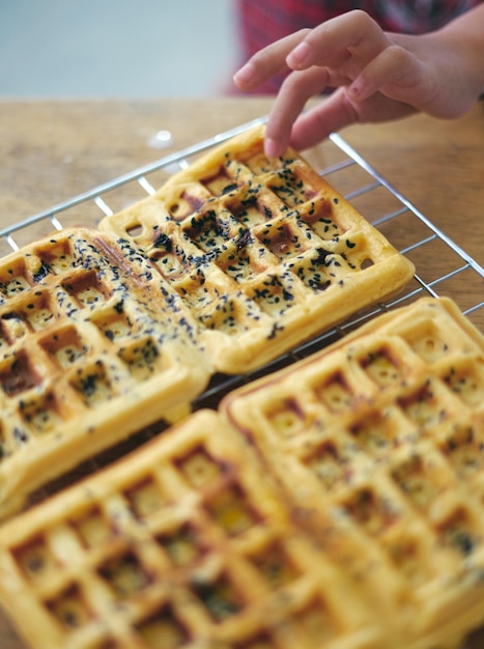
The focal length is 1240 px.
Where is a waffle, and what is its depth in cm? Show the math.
Pixel: (258, 251)
Edges: (103, 220), (398, 288)
Span in pixels = √((398 - 103)² + (288 - 220)²) = 303 px
Physical span ≈ 12.5 cm
Distance = focal length · physical span / span in pixels = 1240 · 12.5 / 303 = 51.2 cm
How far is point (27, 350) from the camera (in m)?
0.476
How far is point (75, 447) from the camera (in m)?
0.454
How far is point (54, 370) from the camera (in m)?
0.471
